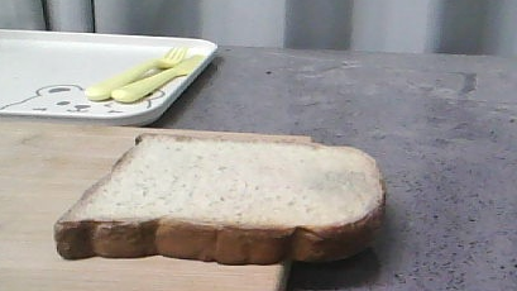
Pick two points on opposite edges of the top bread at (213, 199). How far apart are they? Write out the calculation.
Real span ≈ 13.8 cm
Endpoints: (84, 194), (383, 206)
Span in pixels = sqrt((383 - 84)^2 + (206 - 194)^2) = 299 px
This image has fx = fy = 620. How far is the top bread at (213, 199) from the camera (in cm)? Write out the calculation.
Distance from the camera = focal length * real span / span in pixels = 620 * 13.8 / 299 = 28.6 cm
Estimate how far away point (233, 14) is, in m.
0.763
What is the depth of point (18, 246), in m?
0.279
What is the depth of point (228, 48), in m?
0.722
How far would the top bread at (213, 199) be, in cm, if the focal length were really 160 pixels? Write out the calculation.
Distance from the camera = focal length * real span / span in pixels = 160 * 13.8 / 299 = 7.4 cm
